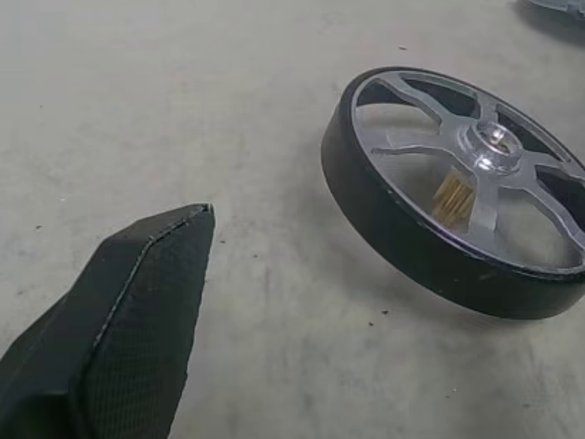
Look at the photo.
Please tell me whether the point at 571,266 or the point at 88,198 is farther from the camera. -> I'd go with the point at 88,198.
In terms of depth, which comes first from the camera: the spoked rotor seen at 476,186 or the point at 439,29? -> That would be the spoked rotor seen at 476,186.
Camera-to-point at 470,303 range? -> The depth is 4.4 in.
